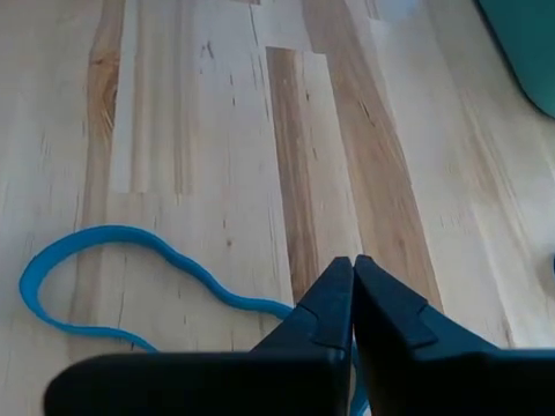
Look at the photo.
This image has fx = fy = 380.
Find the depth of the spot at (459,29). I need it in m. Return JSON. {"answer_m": 0.321}
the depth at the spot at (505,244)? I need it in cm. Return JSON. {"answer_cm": 23.3}
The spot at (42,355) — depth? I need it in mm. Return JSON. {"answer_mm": 160}
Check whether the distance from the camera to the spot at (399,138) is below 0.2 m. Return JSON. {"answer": false}
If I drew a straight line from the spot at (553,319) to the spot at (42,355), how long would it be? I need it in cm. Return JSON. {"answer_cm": 27.3}
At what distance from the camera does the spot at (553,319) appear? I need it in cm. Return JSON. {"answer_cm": 21.7}
